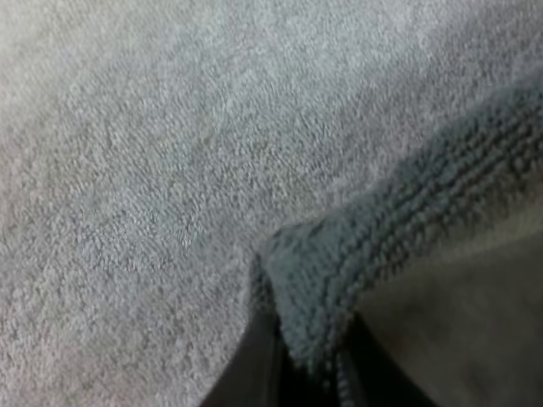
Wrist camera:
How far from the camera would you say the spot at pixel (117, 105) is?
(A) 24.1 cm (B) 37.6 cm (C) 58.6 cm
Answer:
(A)
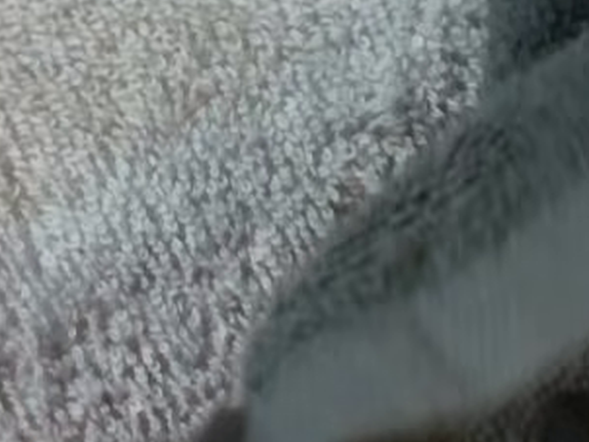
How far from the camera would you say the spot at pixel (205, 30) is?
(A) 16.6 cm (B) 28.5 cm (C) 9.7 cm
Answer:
(A)
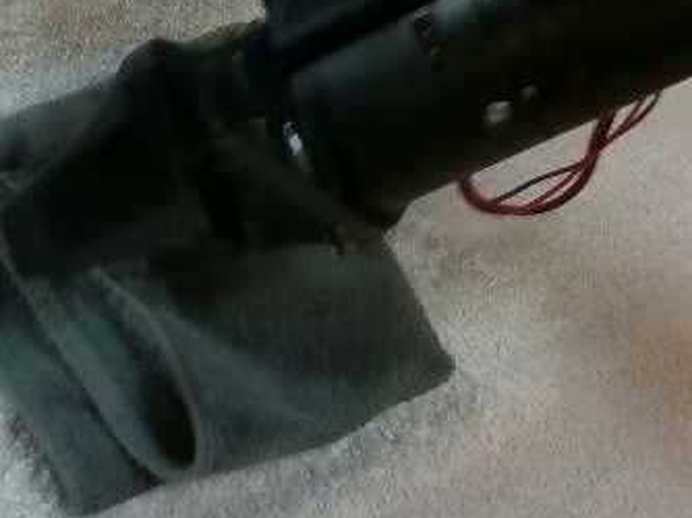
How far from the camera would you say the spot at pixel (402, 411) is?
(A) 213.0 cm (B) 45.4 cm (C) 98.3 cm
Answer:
(B)
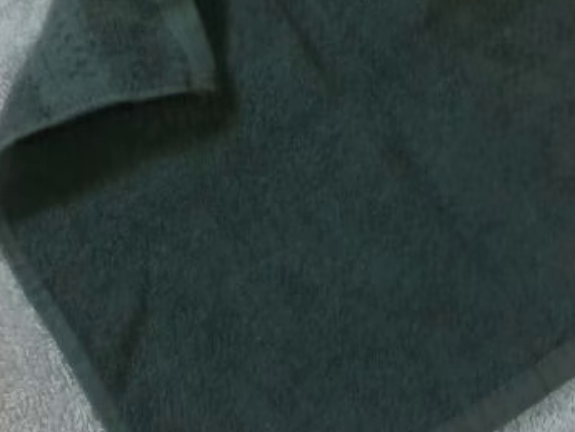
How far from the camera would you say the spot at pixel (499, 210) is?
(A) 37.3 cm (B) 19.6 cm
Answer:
(A)
